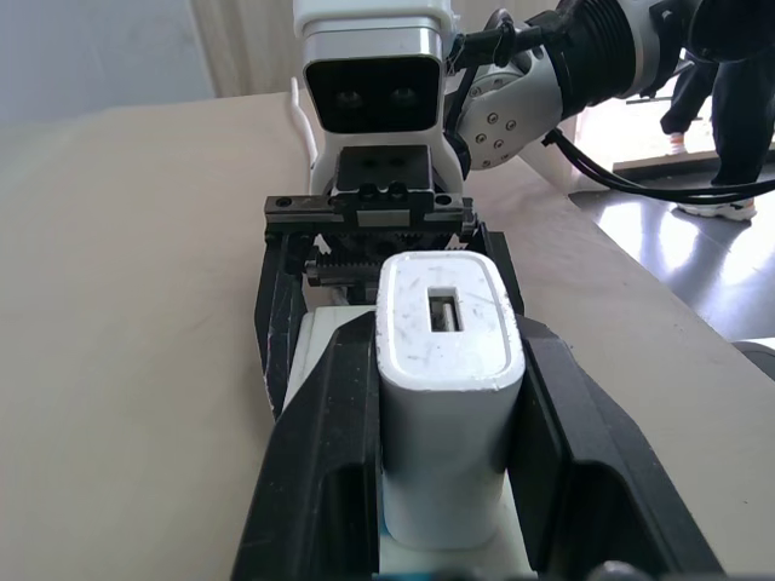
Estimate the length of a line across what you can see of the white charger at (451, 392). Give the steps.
Actual span ≈ 5.5 cm
Edges: (447, 252), (457, 549)
Span in the image = √((457 - 447)² + (549 - 252)²) = 297 px
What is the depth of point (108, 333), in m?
0.215
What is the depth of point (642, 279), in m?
0.224
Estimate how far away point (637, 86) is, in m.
0.252
